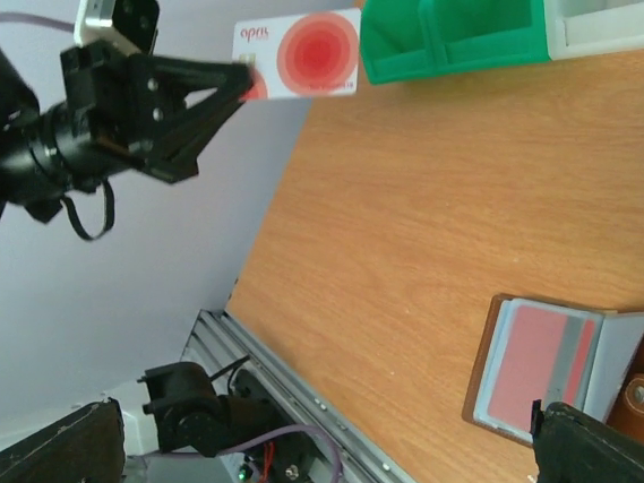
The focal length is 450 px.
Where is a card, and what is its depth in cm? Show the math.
Location: (300, 55)
Endpoints: (232, 57), (358, 51)
Size in the image = sqrt((358 - 232)^2 + (57 - 51)^2) = 126 px
True size: about 8.3 cm
Distance from the camera = focal length * true size / size in the image = 450 * 8.3 / 126 = 29.6 cm
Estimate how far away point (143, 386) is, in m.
0.46
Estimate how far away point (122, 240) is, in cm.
69.8
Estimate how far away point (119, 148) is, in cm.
27.9
